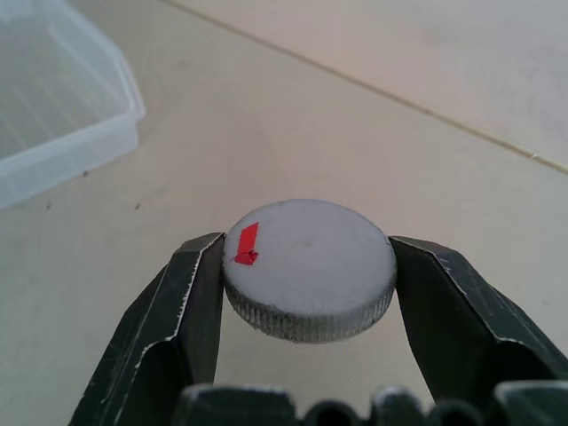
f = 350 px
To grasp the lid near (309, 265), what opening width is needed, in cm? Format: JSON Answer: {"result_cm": 4.3}
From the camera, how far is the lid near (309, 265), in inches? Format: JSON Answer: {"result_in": 3.4}
